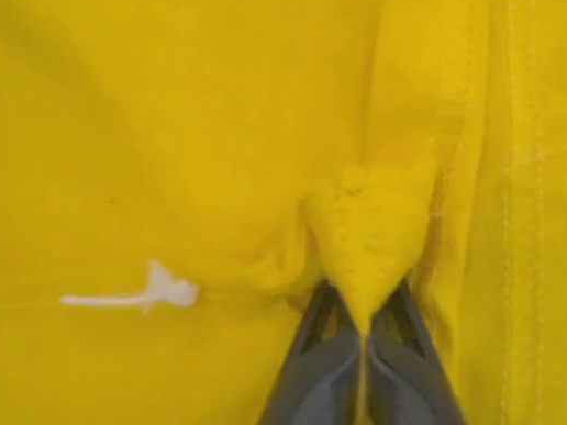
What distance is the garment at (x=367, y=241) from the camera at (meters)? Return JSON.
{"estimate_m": 0.086}
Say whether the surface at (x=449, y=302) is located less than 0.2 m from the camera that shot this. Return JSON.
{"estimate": true}
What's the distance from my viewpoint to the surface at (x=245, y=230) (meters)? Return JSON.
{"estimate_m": 0.104}
